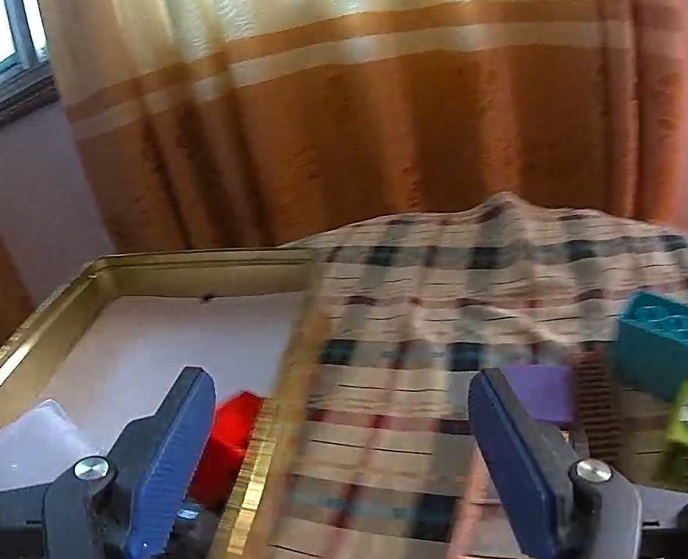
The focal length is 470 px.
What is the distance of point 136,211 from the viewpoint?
2.319 feet

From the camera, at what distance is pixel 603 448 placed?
175 mm

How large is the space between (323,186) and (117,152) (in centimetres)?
33.3

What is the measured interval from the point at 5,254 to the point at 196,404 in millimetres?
1314

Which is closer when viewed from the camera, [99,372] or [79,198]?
[99,372]

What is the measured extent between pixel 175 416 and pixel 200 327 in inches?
9.51

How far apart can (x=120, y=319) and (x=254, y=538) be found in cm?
24.0

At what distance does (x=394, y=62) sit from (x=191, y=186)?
37.6cm

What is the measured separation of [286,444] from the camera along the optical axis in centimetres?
21.8

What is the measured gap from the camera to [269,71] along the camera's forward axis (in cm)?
59.7

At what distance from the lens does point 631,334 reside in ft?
0.663

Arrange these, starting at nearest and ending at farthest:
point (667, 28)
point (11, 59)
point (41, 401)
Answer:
point (41, 401) < point (667, 28) < point (11, 59)

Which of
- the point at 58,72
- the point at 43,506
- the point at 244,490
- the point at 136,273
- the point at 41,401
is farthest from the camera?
the point at 58,72

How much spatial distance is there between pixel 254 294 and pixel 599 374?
241mm

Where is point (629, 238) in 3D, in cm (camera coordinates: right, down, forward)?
(22.2, -2.9, 31.5)

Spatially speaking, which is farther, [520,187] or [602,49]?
[520,187]

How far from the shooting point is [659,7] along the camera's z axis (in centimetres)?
40.5

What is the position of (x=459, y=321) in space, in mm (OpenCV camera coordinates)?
(75, 28, 299)

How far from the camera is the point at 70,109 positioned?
0.663 m

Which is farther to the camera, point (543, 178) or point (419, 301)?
point (543, 178)

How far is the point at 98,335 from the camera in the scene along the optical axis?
0.331 metres

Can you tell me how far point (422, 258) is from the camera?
36.6 cm

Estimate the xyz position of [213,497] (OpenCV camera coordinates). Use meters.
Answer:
(-0.051, 0.087, 0.167)
